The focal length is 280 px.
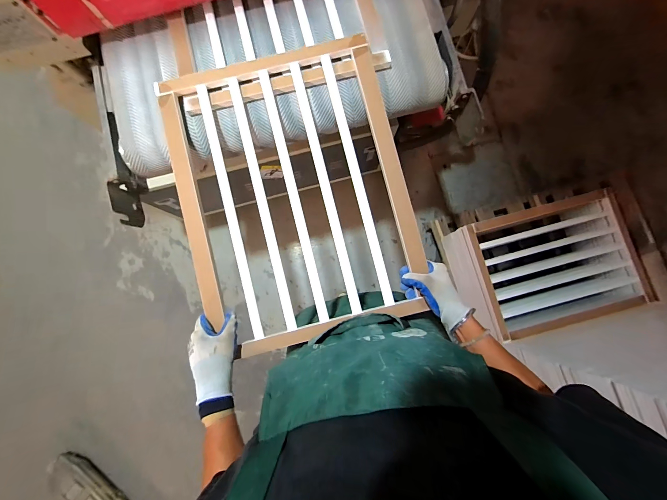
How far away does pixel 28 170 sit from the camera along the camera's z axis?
167.9cm

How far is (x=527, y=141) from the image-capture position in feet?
6.091

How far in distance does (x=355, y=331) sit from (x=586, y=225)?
4.489 ft

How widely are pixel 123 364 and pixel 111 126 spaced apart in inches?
61.34

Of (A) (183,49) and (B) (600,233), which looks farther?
(B) (600,233)

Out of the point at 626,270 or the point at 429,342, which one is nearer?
the point at 429,342

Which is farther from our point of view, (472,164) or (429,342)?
(472,164)

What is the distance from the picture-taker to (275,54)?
0.653 metres

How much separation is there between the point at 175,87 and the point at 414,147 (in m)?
1.284

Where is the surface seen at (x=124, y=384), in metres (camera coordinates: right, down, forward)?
(-1.222, 0.792, 1.654)

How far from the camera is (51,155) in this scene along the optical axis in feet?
5.171

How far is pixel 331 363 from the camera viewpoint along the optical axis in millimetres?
338

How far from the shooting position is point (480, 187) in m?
1.552

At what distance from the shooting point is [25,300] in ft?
5.739

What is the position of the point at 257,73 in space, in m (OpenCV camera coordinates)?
(-0.169, -0.390, 0.626)

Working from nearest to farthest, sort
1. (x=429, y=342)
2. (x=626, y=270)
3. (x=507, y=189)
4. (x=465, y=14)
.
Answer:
(x=429, y=342)
(x=465, y=14)
(x=626, y=270)
(x=507, y=189)

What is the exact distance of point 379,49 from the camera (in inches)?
25.27

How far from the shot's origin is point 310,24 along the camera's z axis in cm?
66.7

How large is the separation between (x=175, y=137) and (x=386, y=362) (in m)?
0.601

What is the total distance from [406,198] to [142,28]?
76.4 centimetres

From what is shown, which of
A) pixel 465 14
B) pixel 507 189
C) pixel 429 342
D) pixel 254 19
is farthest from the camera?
pixel 507 189

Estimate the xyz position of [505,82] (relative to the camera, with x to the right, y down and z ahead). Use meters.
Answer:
(1.152, -1.123, 1.896)

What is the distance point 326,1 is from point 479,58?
54.2 cm
